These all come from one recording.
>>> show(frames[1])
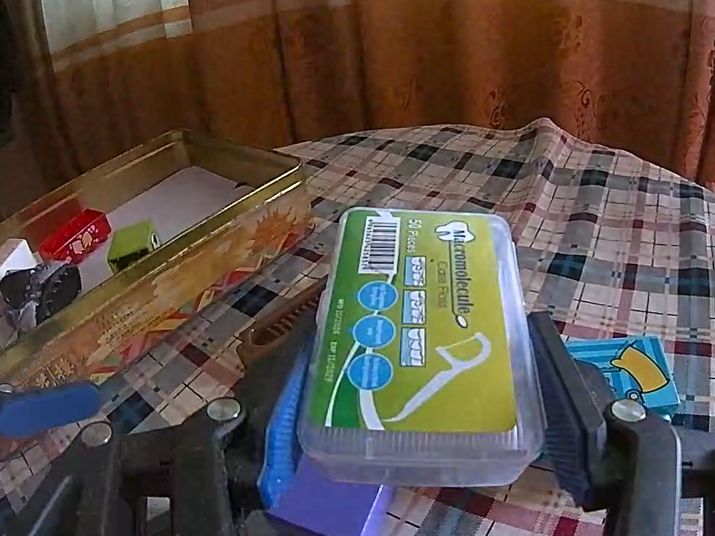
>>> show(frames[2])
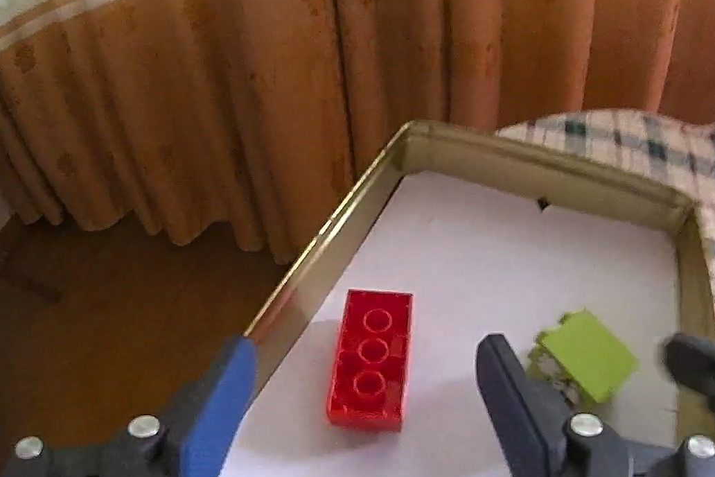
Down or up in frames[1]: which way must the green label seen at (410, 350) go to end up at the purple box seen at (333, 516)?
Down
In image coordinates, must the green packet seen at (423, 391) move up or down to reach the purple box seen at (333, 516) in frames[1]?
Down
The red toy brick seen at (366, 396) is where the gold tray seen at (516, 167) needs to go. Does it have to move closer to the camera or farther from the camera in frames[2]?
Closer
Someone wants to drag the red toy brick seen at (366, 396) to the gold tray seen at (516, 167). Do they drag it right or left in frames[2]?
Right
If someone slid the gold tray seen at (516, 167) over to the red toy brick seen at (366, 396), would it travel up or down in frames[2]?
Down
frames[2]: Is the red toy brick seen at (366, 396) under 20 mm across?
Nope
